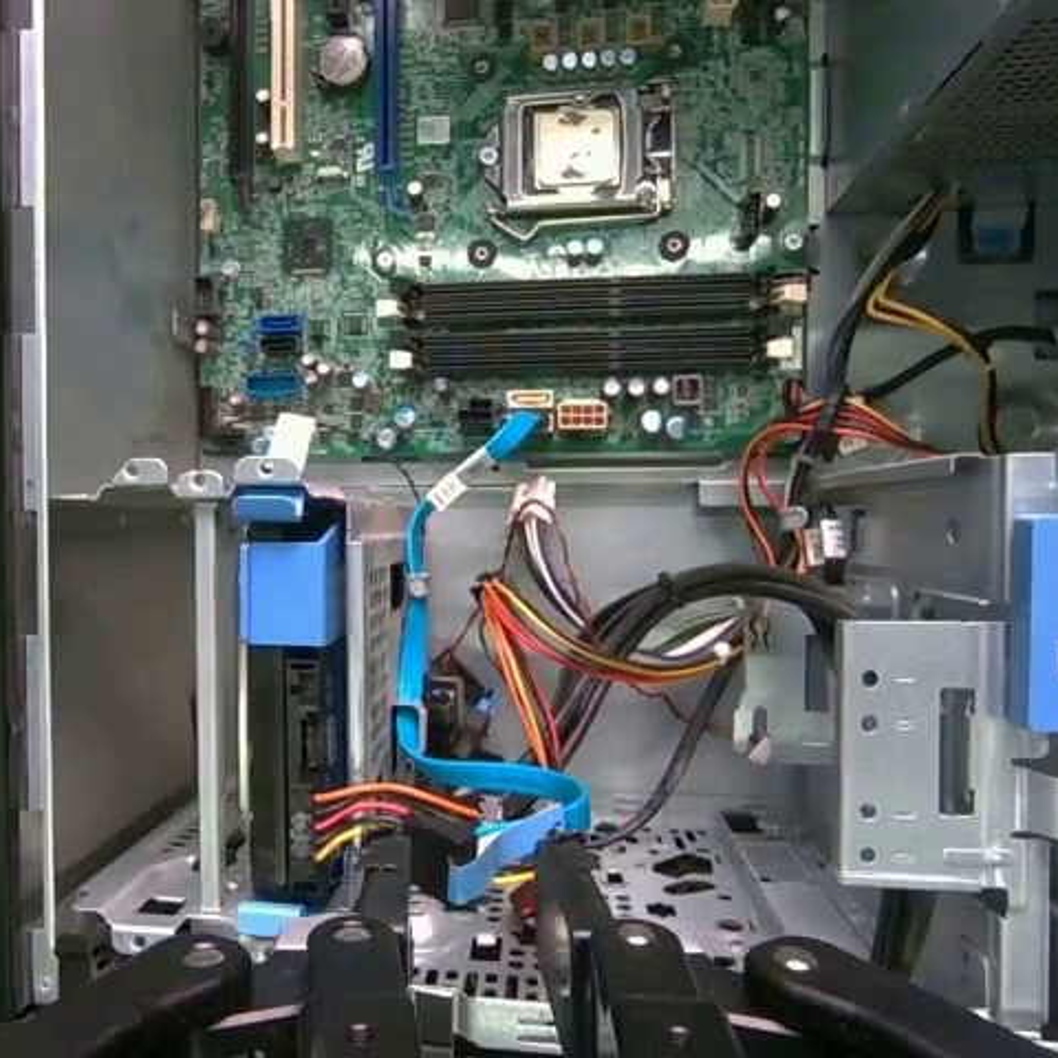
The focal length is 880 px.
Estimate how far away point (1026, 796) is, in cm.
19.2
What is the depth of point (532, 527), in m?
0.346
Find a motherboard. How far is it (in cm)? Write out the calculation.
Location: (481, 210)
Opposite edges: (199, 229), (807, 229)
Size in the image = 807 - 199 = 608 px
Physical size ~ 24.6 cm
Distance from the camera = focal length * physical size / size in the image = 880 * 24.6 / 608 = 35.6 cm
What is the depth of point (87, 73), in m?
0.295
